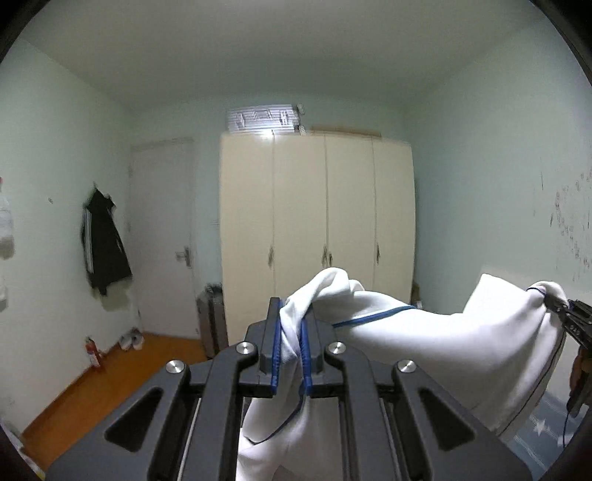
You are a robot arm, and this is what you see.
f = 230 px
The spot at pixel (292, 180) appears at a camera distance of 163.1 cm.
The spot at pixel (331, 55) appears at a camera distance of 141.3 cm.
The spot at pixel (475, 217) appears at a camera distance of 125.8 cm.
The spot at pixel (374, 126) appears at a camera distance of 208.3 cm.
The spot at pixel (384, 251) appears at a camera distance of 176.4 cm.
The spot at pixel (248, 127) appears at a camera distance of 193.3 cm.
